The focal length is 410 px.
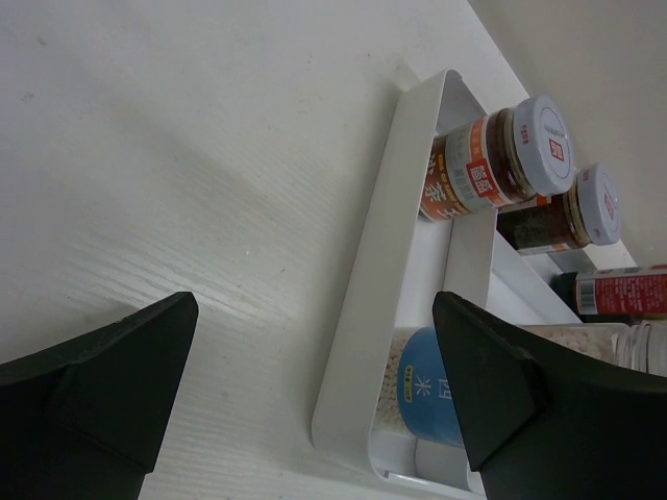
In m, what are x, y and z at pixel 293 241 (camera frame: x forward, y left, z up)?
(0.225, 0.018, 0.008)

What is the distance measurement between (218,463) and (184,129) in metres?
0.154

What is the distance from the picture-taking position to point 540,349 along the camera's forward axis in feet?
0.289

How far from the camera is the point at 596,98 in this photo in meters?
0.517

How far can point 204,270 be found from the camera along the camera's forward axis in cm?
18.8

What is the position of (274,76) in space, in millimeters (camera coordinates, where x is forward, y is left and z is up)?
(234, 30, 104)

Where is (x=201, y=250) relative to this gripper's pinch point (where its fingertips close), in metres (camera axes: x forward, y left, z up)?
(0.040, 0.053, 0.019)

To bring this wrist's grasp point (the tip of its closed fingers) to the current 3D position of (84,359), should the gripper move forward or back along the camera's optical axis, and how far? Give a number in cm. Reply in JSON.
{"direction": "back", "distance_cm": 6.5}

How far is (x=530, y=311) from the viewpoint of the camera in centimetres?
40.7

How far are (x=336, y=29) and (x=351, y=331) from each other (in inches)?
8.01

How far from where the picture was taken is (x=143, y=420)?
10.9 cm

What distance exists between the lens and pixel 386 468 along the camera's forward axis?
0.801 ft

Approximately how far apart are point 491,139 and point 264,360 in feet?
0.605

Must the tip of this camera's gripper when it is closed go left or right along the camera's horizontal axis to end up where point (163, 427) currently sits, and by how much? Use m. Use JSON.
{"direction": "left", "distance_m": 0.045}

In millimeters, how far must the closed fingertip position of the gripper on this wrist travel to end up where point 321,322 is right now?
83

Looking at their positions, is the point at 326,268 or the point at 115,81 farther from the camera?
the point at 326,268

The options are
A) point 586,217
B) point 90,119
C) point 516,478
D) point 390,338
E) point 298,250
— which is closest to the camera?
point 516,478

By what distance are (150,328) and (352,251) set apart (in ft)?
0.516

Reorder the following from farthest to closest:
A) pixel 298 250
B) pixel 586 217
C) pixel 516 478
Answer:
1. pixel 586 217
2. pixel 298 250
3. pixel 516 478

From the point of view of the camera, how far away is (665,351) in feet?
0.446

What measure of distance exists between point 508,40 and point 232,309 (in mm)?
482

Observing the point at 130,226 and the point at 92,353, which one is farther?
the point at 130,226

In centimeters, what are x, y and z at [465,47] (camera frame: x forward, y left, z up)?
(40.5, -14.0, 20.9)

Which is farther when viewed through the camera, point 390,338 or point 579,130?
point 579,130

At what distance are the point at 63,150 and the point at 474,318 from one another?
6.36 inches

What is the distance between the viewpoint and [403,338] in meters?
0.216

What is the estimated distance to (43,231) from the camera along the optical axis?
0.149m
